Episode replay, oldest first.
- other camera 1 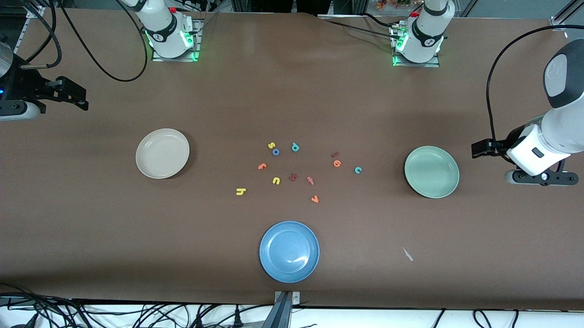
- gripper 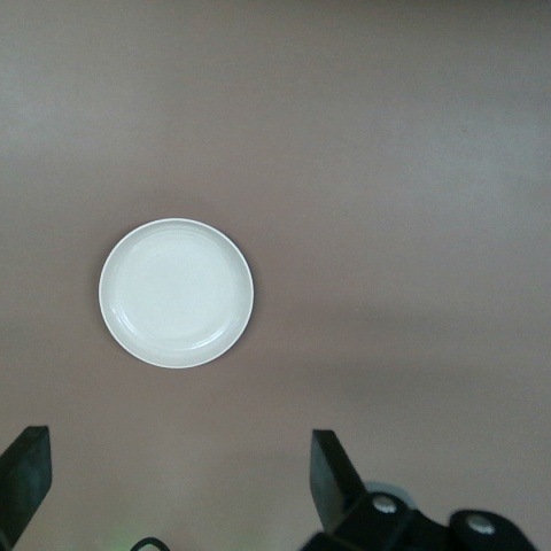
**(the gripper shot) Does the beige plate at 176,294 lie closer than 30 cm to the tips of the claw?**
nope

